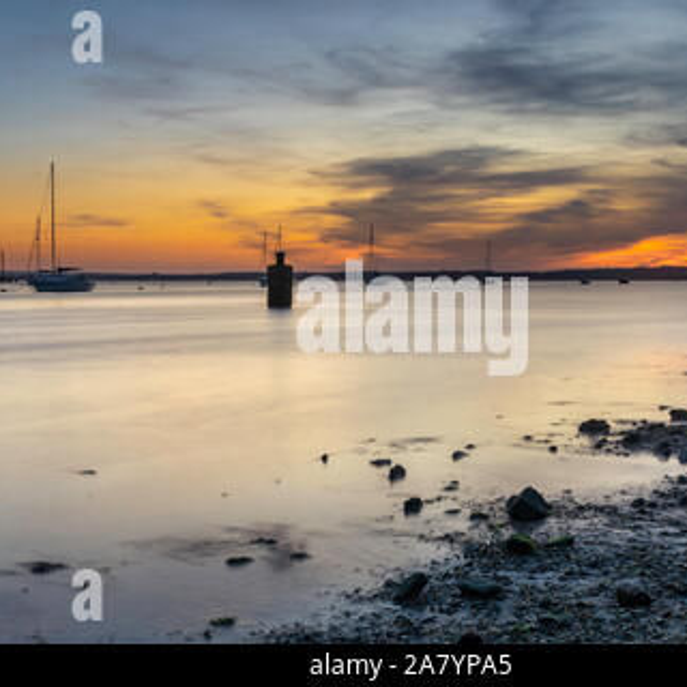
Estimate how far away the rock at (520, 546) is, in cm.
1154.7
